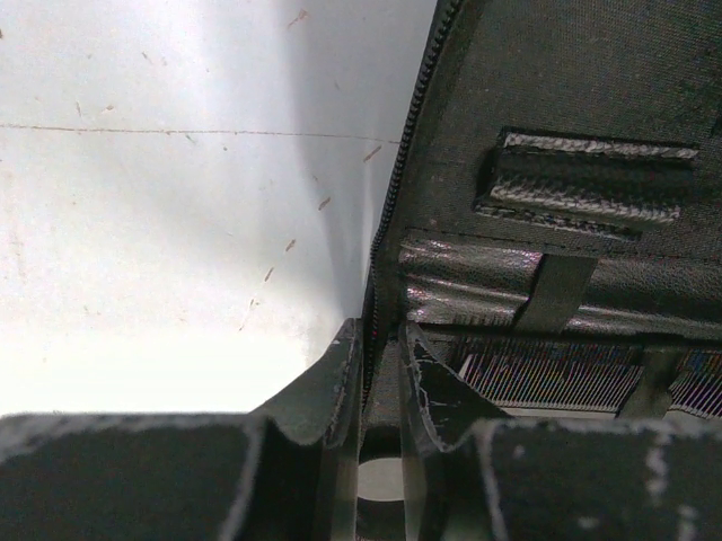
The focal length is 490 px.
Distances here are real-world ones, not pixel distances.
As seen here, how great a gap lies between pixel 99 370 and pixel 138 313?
0.075ft

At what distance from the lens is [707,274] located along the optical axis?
15.3cm

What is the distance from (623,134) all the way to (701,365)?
9.8 centimetres

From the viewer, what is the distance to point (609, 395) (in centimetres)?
16.6

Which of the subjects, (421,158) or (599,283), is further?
(599,283)

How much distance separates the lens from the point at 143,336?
147 millimetres

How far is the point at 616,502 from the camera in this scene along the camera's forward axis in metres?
0.029

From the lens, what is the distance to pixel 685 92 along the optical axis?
12.2 centimetres

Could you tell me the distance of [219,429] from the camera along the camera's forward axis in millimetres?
34

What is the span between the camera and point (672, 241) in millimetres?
145

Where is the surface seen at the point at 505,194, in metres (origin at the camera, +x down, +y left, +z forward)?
(-0.021, -0.040, 0.132)

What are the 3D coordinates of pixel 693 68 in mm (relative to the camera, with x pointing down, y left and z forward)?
(-52, -86, 119)

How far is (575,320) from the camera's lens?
0.513 ft

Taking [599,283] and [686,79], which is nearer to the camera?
[686,79]

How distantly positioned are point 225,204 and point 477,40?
78mm

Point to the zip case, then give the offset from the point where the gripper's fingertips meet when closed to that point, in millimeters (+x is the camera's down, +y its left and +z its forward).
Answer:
[630, 113], offset (-61, -65, -24)

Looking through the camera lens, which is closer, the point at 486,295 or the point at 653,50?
the point at 653,50
